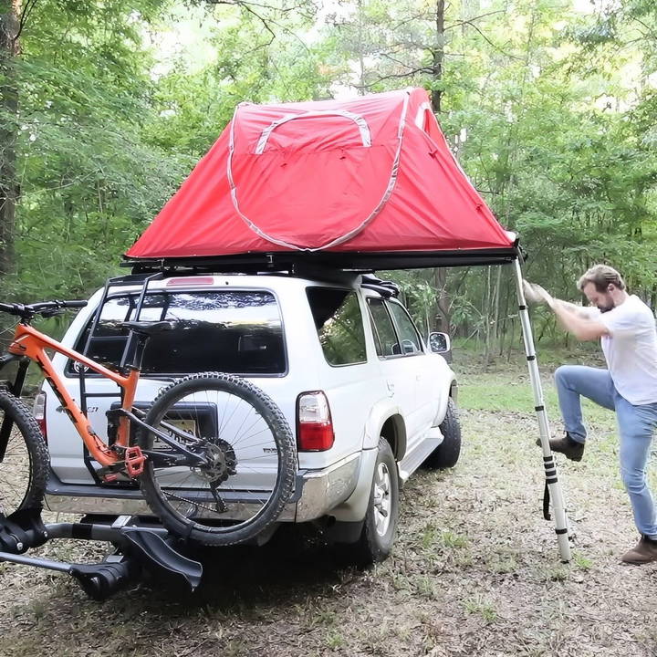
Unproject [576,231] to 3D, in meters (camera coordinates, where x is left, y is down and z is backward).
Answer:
(-6.41, -2.51, -15.99)

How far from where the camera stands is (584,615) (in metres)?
3.40

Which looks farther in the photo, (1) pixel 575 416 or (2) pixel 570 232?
(2) pixel 570 232

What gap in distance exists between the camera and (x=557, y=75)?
14.4m

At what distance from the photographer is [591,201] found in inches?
610

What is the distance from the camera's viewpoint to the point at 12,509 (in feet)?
11.0

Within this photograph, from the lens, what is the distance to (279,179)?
14.3ft

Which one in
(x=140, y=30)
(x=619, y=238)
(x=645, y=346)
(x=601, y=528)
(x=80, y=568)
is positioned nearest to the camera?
(x=80, y=568)

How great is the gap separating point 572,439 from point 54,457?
3.34m

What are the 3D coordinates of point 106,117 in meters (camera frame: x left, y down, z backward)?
(2.74, -2.60, -7.62)

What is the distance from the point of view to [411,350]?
5.58 meters

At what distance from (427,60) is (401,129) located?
473 inches

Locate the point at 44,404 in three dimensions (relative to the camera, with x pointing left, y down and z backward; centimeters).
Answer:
(160, 43, -348)

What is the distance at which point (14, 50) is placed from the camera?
7.62 metres

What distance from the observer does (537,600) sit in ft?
11.8

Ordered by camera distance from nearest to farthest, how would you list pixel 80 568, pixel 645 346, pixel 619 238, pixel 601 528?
pixel 80 568, pixel 645 346, pixel 601 528, pixel 619 238

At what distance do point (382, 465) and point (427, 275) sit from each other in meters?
15.1

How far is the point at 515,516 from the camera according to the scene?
5039mm

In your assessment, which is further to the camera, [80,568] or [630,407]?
[630,407]

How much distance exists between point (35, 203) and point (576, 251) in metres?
13.0

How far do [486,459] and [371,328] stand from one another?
328cm

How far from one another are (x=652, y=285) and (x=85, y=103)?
1508cm

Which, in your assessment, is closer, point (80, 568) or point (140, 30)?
point (80, 568)
